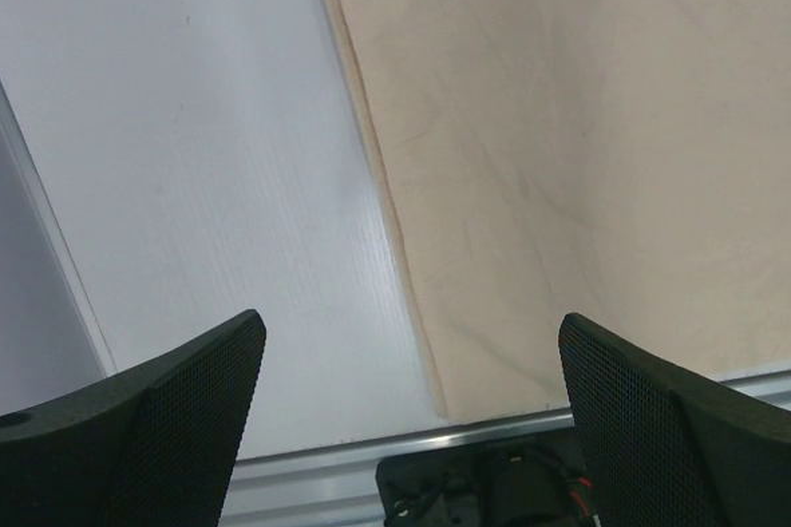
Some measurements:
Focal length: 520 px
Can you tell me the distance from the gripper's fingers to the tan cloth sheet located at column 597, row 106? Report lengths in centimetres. 21.1
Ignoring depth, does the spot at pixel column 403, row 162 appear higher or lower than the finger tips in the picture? higher
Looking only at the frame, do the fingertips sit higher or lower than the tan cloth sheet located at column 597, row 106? lower
